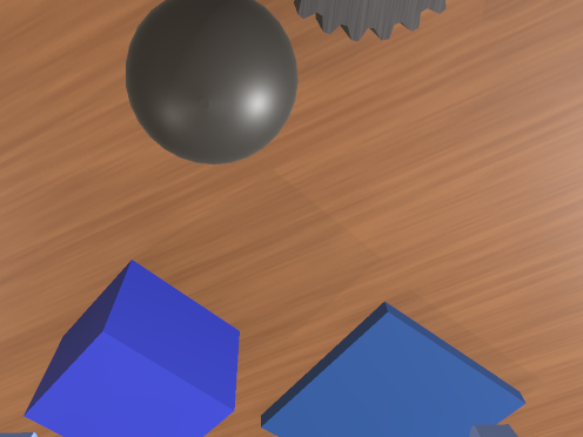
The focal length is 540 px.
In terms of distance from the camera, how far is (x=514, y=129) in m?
0.167

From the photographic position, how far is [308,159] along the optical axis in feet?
0.554

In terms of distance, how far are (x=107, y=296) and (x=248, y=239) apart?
2.01 inches

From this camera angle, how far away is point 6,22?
0.145 meters

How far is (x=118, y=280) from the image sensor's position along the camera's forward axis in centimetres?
18.0

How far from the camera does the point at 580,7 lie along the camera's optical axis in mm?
151

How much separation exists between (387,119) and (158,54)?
0.249 feet

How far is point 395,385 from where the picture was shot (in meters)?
0.209

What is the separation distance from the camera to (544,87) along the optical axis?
0.161 metres

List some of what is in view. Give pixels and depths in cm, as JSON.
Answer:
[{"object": "ball", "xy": [210, 75], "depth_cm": 11.3}, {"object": "block", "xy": [140, 375], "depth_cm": 15.9}, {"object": "tile", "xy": [389, 403], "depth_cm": 21.3}]

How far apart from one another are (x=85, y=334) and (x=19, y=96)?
76 mm

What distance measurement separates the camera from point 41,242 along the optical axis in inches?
7.05

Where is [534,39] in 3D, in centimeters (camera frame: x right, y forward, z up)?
(6.8, 15.4, 5.0)

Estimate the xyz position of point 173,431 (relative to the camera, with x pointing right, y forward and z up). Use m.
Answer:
(-0.038, 0.171, -0.069)
